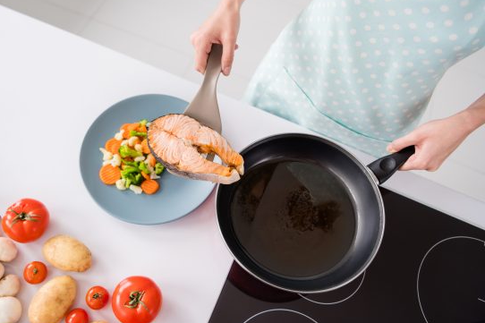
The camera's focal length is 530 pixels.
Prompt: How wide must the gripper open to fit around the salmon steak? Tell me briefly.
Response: Best guess: 9.3 cm.

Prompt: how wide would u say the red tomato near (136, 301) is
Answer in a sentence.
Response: It measures about 8.3 cm.

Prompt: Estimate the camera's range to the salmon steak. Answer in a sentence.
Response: The salmon steak sits about 88.3 cm away.

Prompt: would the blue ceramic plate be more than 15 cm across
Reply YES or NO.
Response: YES

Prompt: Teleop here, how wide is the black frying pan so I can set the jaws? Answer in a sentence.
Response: It measures about 27.5 cm.

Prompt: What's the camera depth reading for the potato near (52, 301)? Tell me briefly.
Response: About 87.4 cm.

